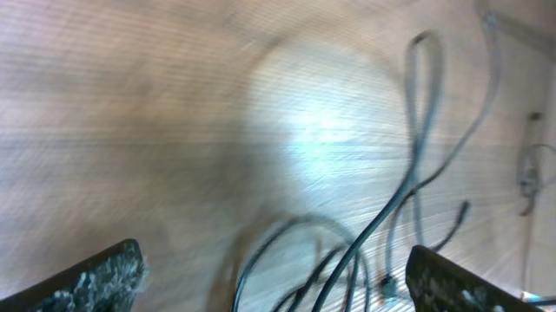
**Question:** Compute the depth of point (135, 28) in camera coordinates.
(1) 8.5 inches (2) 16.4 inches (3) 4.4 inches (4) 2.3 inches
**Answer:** 3

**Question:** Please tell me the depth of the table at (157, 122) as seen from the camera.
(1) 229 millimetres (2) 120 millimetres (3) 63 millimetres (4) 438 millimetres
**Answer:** 2

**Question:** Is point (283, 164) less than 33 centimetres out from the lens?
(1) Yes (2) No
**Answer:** 1

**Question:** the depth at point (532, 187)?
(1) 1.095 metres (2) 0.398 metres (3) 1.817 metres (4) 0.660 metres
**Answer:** 4

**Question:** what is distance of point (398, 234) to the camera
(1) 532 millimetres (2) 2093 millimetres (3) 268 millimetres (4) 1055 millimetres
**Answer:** 3

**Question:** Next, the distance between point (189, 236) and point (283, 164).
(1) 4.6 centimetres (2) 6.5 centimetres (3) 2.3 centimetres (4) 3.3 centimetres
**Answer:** 2

